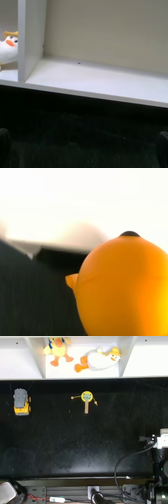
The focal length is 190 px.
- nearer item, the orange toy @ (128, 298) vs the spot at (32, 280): the orange toy @ (128, 298)
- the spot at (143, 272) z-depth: 0.066 m
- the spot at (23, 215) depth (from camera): 0.317 m
